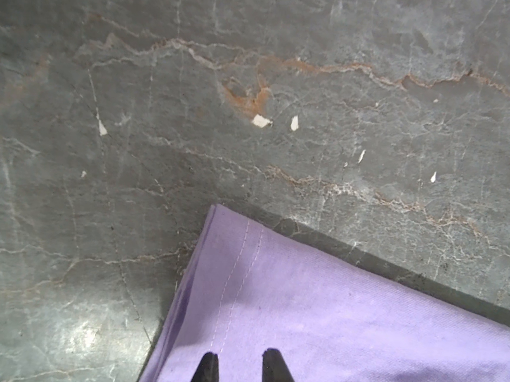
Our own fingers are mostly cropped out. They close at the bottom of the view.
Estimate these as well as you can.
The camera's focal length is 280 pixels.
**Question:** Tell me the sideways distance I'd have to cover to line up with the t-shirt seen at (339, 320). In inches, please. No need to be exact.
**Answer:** right: 2 inches

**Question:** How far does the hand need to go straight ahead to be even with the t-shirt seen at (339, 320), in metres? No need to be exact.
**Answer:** 0.03 metres

